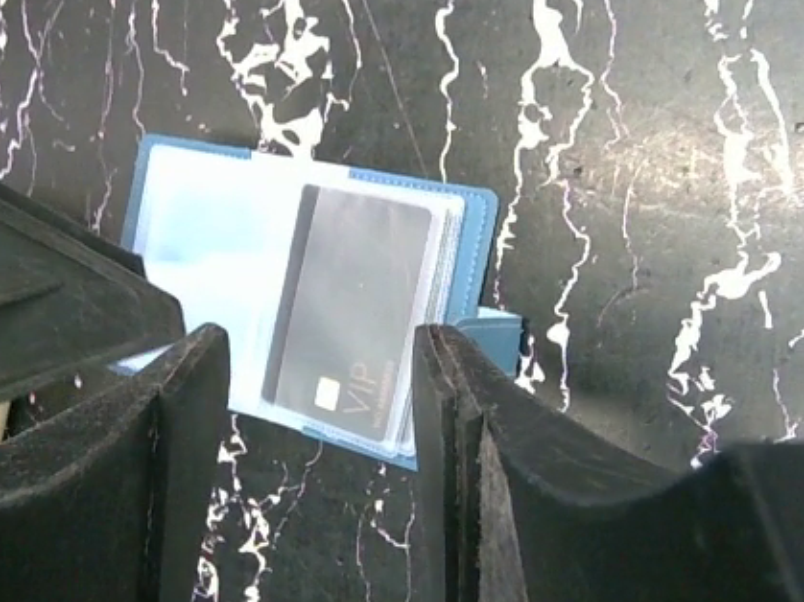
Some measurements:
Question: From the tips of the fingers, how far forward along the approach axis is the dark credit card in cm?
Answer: About 7.3 centimetres.

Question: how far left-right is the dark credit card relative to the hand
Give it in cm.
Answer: 0.4 centimetres right.

